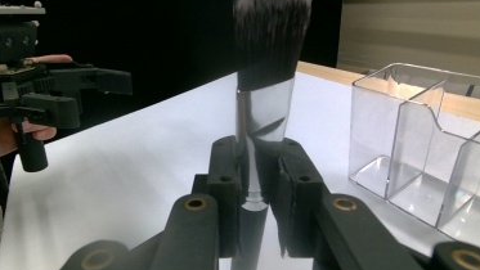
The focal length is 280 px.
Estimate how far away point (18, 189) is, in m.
0.367
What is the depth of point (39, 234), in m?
0.288
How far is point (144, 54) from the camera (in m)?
0.844
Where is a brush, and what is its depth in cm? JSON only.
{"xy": [270, 9], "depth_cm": 5.9}
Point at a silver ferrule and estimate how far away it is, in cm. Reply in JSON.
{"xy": [263, 104], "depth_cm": 7.0}
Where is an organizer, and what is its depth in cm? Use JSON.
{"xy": [426, 139], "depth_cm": 18.9}
